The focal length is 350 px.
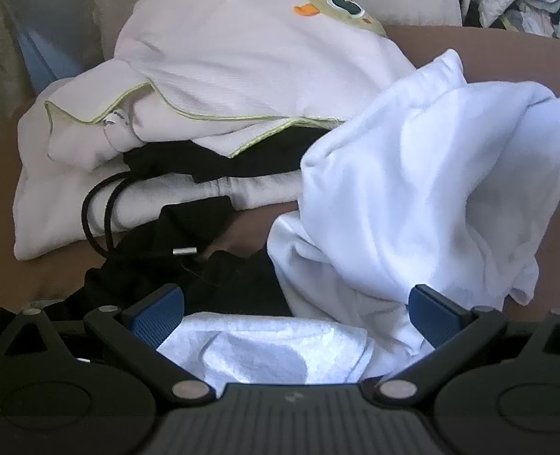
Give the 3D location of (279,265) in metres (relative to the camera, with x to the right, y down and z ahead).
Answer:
(-0.001, 0.032, 0.295)

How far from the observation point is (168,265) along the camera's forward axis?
30.3 cm

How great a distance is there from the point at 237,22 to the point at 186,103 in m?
0.130

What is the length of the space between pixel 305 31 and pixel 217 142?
5.93 inches

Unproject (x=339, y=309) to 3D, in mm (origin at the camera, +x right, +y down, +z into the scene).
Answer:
(48, 66, 276)

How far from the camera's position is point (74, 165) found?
0.322 metres

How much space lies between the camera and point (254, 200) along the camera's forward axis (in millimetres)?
354

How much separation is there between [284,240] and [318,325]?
107 mm

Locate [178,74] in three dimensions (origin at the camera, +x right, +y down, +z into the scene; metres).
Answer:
(-0.095, -0.142, 0.299)

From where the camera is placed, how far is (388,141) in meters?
0.265

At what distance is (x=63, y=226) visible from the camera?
332 mm

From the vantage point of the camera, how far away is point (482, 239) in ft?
0.726

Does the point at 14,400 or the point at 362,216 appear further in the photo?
the point at 362,216

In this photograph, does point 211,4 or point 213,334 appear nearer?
point 213,334

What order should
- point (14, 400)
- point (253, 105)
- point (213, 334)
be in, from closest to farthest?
point (14, 400) < point (213, 334) < point (253, 105)

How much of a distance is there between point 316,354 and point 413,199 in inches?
4.97

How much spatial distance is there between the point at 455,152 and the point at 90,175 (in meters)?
0.346

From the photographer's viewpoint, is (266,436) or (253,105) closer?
(266,436)

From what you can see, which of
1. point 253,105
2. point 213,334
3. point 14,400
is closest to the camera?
point 14,400

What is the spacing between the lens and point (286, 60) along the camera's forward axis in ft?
0.990

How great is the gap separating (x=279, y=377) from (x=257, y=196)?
195 millimetres

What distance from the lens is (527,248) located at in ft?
0.718

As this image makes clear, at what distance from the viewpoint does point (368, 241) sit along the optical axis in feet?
0.854
